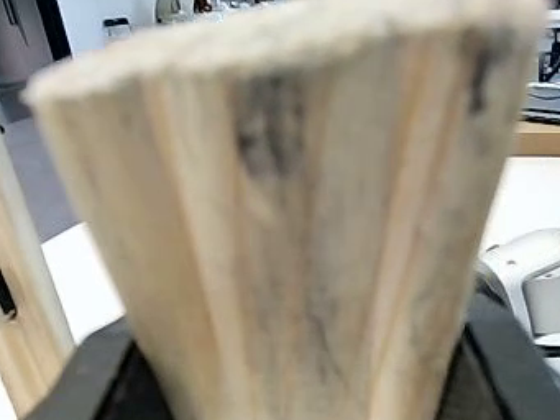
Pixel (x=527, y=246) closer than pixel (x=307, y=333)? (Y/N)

N

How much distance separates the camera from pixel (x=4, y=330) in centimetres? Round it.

~19 cm

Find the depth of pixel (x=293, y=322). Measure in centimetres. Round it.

~6 cm

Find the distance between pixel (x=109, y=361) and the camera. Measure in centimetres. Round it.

~6 cm

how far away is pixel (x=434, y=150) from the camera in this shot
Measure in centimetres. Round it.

~5 cm

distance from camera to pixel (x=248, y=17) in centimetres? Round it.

~6 cm

